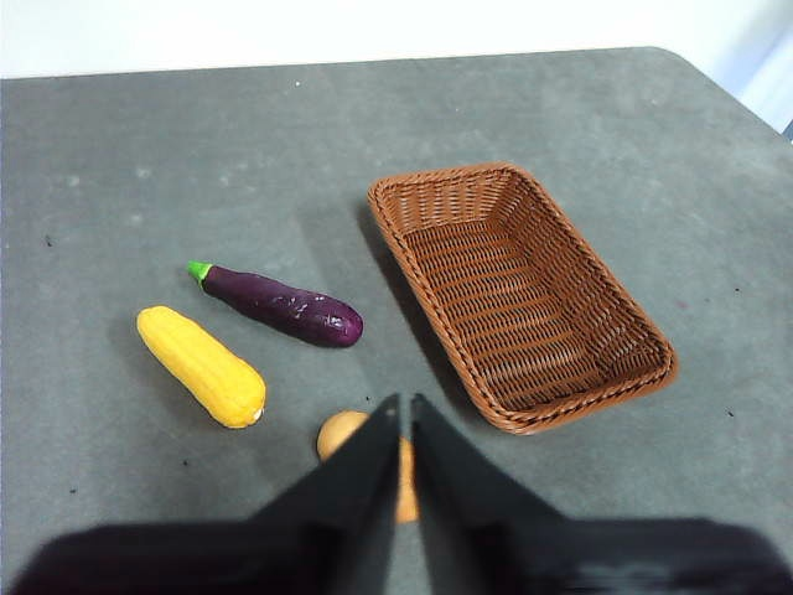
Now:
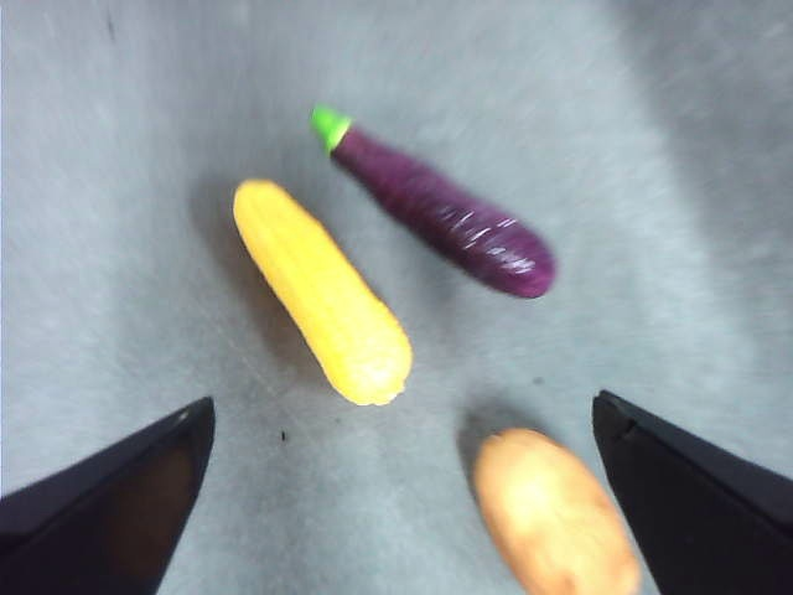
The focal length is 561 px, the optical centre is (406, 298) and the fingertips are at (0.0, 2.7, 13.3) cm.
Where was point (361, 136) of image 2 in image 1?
[220, 270]
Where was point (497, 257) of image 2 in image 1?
[318, 318]
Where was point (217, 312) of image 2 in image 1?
[131, 394]
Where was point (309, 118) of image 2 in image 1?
[187, 270]
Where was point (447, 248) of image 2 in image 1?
[287, 323]
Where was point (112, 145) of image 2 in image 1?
[53, 307]
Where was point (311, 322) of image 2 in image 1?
[193, 377]
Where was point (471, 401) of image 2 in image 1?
[318, 418]
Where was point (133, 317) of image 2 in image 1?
[72, 407]
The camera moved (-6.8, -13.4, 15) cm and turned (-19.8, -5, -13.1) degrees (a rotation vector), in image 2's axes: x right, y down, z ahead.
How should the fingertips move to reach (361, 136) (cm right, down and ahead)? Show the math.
Match in image 1: (220, 270)
Lens distortion: small
With the camera's turn undone = (220, 270) rotated by (19.8, 5, 13.1) degrees = (293, 28)
Parallax in y = 28 − 136 = -108 px
Pixels from centre = 28 − 298 = -270 px
Depth = (focal length × move down − pixels from centre × move ahead) ÷ parallax = (561 × (-13.4) − (-270) × 15) ÷ (-108) = (-7517.4 − (-4050)) ÷ (-108) = -3467.4 ÷ (-108) = 32.1 cm
Right of the camera = (x − centre x) × depth ÷ focal length = (361 − 406) × 32.1 ÷ 561 = -2.6 cm
Down from the camera = (y − centre y) × depth ÷ focal length = (136 − 298) × 32.1 ÷ 561 = -9.3 cm
Offset = (right, down, depth) − fingertips = (-2.6, -9.3, 32.1) − (0.0, 2.7, 13.3) = (-2.6, -12.0, 18.8) cm
Between the fingers? no
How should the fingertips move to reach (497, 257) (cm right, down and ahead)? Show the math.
Match in image 1: (318, 318)
Lens distortion: small
With the camera's turn undone = (318, 318) rotated by (19.8, 5, 13.1) degrees = (385, 105)
Parallax in y = 105 − 257 = -152 px
Pixels from centre = 105 − 298 = -193 px
Depth = (focal length × move down − pixels from centre × move ahead) ÷ parallax = (561 × (-13.4) − (-193) × 15) ÷ (-152) = (-7517.4 − (-2895)) ÷ (-152) = -4622.4 ÷ (-152) = 30.4 cm
Right of the camera = (x − centre x) × depth ÷ focal length = (497 − 406) × 30.4 ÷ 561 = 4.9 cm
Down from the camera = (y − centre y) × depth ÷ focal length = (257 − 298) × 30.4 ÷ 561 = -2.2 cm
Offset = (right, down, depth) − fingertips = (4.9, -2.2, 30.4) − (0.0, 2.7, 13.3) = (4.9, -4.9, 17.1) cm
Between the fingers? no
